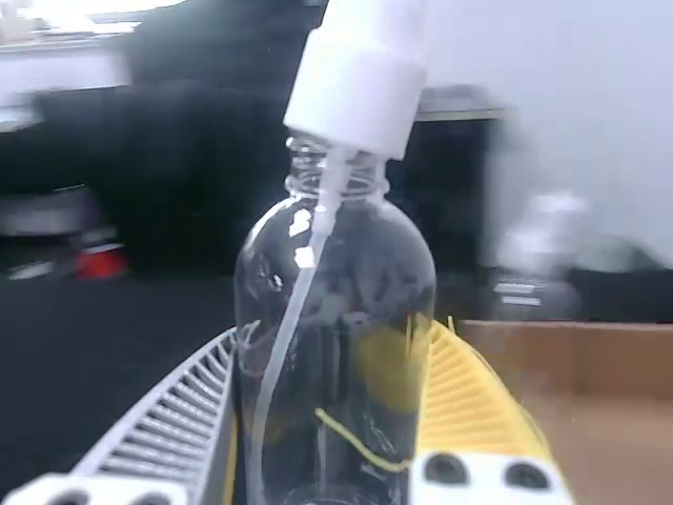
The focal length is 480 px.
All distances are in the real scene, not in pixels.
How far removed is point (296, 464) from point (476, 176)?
169.4 cm

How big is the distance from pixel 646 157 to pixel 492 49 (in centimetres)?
59.2

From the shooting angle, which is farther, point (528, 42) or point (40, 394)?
point (528, 42)

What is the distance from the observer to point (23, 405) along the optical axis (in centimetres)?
34.9

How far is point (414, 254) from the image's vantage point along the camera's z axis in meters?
0.10

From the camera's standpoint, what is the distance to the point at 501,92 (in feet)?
5.25

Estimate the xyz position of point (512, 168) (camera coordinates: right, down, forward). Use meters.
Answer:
(0.657, -0.272, 1.673)

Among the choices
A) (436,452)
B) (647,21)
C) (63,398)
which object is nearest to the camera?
(436,452)

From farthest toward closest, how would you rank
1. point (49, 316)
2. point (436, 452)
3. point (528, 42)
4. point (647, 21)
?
1. point (528, 42)
2. point (647, 21)
3. point (49, 316)
4. point (436, 452)

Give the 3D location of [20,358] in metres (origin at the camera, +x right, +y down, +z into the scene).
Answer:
(-0.256, 0.094, 0.404)

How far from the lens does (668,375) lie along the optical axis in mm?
299

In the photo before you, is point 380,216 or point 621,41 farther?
point 621,41

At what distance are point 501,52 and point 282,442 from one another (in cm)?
170.4

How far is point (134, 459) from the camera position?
8.0 cm

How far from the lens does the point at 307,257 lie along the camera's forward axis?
3.59 inches

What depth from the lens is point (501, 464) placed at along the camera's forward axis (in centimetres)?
7.6

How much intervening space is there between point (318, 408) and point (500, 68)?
5.585 feet

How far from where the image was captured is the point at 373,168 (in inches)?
3.46

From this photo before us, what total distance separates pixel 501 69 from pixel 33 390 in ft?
5.27

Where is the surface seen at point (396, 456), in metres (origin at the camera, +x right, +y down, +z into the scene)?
(0.015, 0.044, 0.101)

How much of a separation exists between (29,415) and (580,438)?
372 mm

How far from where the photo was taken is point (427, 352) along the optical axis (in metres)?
0.10

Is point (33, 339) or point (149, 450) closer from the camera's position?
point (149, 450)
